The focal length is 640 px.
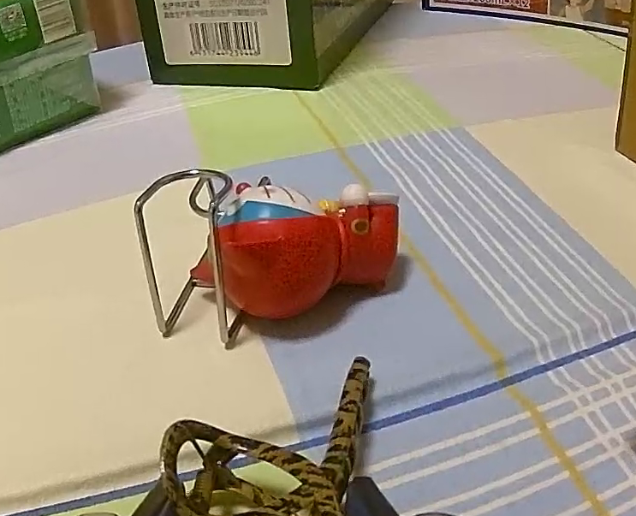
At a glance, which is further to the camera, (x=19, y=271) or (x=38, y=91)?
(x=38, y=91)

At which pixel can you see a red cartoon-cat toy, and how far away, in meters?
[312,253], 0.205 meters

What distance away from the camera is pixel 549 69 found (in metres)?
0.438

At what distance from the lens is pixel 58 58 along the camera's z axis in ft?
1.180

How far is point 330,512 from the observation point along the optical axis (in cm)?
13.6

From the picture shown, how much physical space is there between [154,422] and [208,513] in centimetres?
5.9

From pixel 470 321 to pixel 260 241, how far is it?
3.18 inches

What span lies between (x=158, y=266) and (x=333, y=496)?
145mm

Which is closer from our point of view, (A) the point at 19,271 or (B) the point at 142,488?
(B) the point at 142,488

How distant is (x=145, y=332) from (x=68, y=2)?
24.2 cm

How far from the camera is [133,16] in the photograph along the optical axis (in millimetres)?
1239

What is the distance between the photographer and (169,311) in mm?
235

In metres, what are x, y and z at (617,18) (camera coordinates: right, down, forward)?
(0.276, -0.226, 0.514)

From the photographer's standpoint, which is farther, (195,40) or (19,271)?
(195,40)

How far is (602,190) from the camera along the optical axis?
0.296 meters

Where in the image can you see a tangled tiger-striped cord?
(260, 501)

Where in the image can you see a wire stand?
(220, 269)

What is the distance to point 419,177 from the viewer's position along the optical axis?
12.11 inches

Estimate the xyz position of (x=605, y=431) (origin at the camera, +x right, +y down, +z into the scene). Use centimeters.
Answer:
(9.0, 5.1, 17.9)

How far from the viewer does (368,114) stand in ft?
1.226
